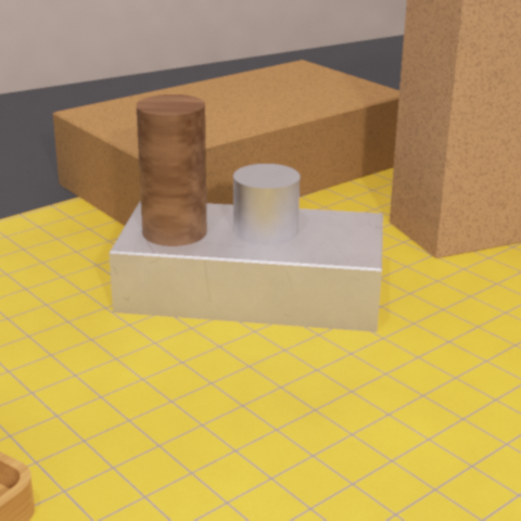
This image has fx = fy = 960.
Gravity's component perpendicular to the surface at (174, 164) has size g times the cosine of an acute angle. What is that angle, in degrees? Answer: About 90°.
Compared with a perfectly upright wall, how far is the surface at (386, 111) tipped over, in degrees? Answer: About 0°.
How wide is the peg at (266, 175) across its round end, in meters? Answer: About 0.02 meters.
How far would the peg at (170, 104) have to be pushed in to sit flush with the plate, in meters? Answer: About 0.05 meters.
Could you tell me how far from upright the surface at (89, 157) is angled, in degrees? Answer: About 0°.
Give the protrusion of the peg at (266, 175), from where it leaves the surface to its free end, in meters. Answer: About 0.02 meters.
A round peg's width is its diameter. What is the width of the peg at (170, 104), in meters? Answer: About 0.02 meters.
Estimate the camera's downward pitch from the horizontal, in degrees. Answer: About 27°.
